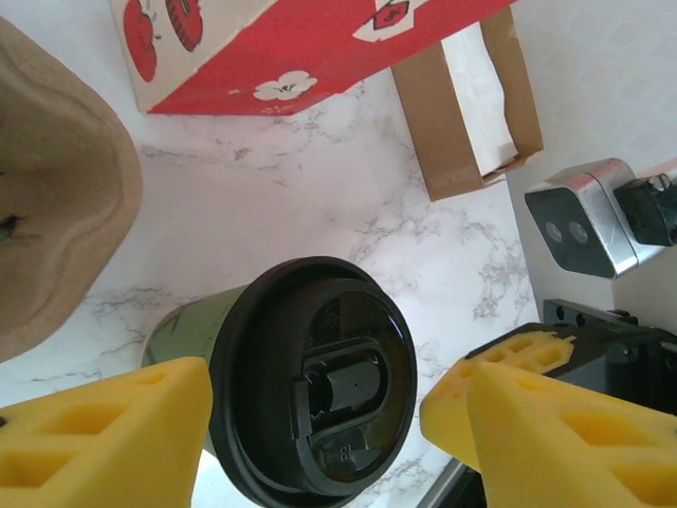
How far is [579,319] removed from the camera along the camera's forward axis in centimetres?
18.3

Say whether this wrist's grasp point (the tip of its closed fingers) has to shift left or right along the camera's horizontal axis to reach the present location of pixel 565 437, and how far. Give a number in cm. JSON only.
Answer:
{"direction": "right", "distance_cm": 3.3}

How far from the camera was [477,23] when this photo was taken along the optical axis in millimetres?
509

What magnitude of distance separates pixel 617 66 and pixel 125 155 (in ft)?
1.953

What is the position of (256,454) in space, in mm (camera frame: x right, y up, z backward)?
(-23, -59, -120)

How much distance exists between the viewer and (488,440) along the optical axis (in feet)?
0.276

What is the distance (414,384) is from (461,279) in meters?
0.311

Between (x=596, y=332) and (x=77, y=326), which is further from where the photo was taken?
(x=77, y=326)

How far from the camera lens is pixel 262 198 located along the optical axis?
0.273 metres

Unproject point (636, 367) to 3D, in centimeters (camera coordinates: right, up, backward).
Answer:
(10.7, -4.1, -14.7)

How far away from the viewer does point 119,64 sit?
21.7 cm

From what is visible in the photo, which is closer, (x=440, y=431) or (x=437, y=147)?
(x=440, y=431)

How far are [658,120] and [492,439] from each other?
0.590m

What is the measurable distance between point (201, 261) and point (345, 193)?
0.137m

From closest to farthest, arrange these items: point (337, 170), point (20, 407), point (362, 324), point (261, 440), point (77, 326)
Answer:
1. point (20, 407)
2. point (261, 440)
3. point (362, 324)
4. point (77, 326)
5. point (337, 170)

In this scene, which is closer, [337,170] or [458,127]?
[337,170]

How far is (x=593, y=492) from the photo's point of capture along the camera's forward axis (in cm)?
5.1

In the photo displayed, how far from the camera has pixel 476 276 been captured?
18.53 inches

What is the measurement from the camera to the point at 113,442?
2.32 inches

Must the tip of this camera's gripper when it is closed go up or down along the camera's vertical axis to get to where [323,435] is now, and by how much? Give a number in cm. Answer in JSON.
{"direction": "down", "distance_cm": 2.5}

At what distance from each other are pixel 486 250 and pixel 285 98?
13.43 inches

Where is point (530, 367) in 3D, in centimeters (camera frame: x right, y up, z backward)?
(7.2, -4.3, -15.4)

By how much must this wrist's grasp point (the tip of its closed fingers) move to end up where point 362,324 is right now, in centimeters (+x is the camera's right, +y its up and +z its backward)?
(0.8, 0.5, -5.0)

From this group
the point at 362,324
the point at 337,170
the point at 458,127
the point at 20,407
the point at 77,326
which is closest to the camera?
the point at 20,407

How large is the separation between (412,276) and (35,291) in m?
0.301

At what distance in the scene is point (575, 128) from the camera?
56.0cm

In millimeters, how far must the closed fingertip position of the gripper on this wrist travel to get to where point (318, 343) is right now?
36
